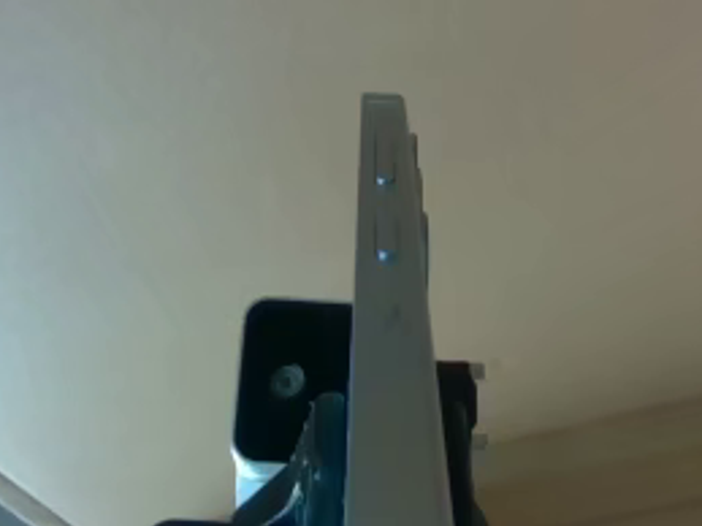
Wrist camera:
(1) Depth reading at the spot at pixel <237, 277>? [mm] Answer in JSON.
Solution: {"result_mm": 664}
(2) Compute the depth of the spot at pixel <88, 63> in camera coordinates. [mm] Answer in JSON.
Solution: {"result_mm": 503}
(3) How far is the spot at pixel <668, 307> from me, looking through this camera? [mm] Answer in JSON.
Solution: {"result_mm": 784}
